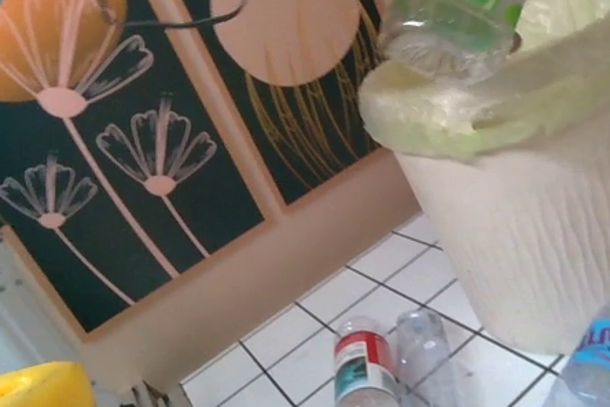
The photo shows the bin at pixel column 551, row 223, relative to the yellowish bag at pixel column 454, row 113, on the right.
The vertical direction in the picture that takes the bin at pixel column 551, row 223 to the yellowish bag at pixel column 454, row 113 is up.
